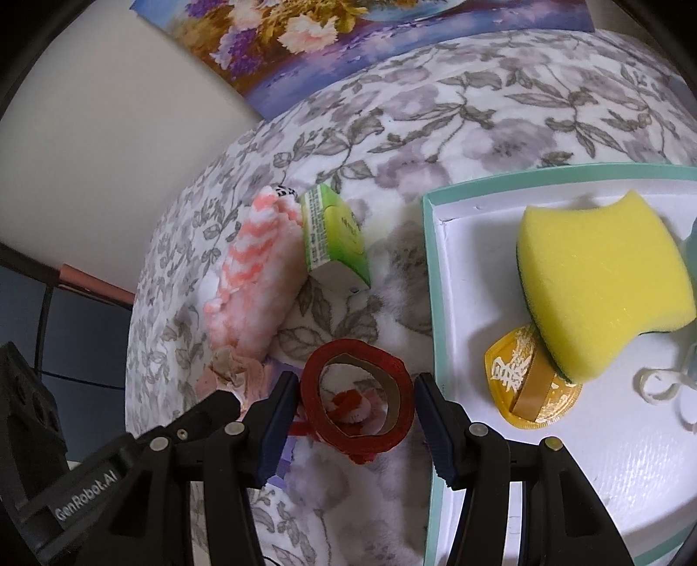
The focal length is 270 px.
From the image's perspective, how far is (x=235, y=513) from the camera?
0.043 metres

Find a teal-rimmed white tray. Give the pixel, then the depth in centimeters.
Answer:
(435, 305), 12.4 centimeters

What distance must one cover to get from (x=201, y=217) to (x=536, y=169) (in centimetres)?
45.3

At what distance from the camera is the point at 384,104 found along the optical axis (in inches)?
8.19

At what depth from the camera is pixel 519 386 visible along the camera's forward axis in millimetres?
99

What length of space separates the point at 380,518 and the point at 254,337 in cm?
15.3

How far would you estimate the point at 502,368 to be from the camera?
106mm

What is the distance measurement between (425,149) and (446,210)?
0.076 m

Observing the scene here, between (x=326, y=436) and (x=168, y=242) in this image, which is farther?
(x=168, y=242)

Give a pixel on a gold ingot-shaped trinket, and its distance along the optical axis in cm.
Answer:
(527,383), 9.7 cm

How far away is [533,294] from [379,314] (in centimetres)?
9.7

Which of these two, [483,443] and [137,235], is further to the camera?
[137,235]

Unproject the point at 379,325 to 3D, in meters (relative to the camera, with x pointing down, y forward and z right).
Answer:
(0.012, 0.166, 0.017)

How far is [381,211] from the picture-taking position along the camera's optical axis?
0.187 metres

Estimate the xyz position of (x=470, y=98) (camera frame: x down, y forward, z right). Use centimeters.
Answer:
(-18.8, 16.9, 10.6)

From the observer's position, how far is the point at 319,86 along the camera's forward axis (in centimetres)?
30.1

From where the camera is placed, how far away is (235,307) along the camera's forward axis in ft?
0.606

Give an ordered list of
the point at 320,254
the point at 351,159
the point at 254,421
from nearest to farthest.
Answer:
the point at 254,421, the point at 320,254, the point at 351,159

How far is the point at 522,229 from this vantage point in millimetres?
98

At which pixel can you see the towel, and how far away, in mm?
(257, 270), 177 mm

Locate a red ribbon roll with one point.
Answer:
[356, 392]

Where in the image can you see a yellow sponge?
(601, 296)

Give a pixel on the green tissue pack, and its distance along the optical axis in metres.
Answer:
[335, 235], 0.148 metres
